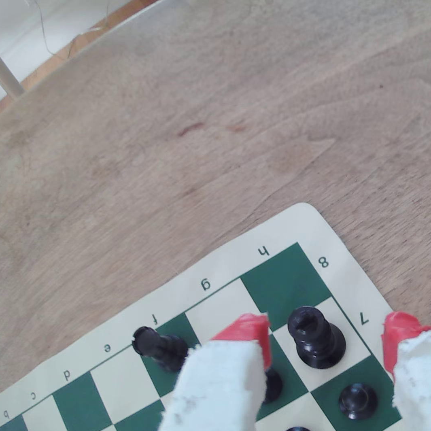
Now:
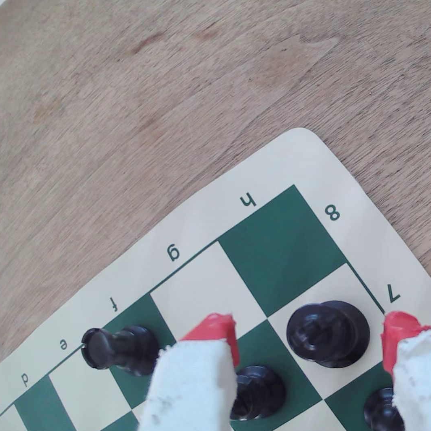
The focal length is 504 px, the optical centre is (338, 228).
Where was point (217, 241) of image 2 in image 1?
[239, 278]
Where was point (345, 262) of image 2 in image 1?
[330, 296]
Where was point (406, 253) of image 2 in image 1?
[375, 291]
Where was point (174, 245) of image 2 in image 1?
[207, 279]
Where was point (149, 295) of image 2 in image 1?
[184, 314]
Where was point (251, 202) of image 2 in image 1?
[266, 253]
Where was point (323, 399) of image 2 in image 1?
[309, 391]
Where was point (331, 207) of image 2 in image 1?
[323, 258]
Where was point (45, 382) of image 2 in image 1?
[87, 377]
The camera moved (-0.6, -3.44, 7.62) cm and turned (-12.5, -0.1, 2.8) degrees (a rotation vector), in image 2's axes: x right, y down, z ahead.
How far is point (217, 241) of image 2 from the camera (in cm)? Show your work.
Match in image 1: (239, 278)
Lens distortion: small
Without the rotation = (239, 278) rotated by (12.5, 0.1, -2.8) degrees = (240, 172)
Disparity in y = 172 - 241 = -69 px
Pixels from centre = 172 - 228 = -56 px
Depth = (focal length * move down - pixels from centre * move ahead) / disparity = (504 * (-3.44) - (-56) * 7.62) / (-69) = (-1733.76 - (-426.72)) / (-69) = -1307.04 / (-69) = 18.9 cm
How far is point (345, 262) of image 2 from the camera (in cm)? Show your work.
Match in image 1: (330, 296)
Lens distortion: small
Without the rotation = (330, 296) rotated by (12.5, 0.1, -2.8) degrees = (332, 186)
Disparity in y = 186 - 262 = -76 px
Pixels from centre = 186 - 228 = -42 px
Depth = (focal length * move down - pixels from centre * move ahead) / disparity = (504 * (-3.44) - (-42) * 7.62) / (-76) = (-1733.76 - (-320.04)) / (-76) = -1413.72 / (-76) = 18.6 cm
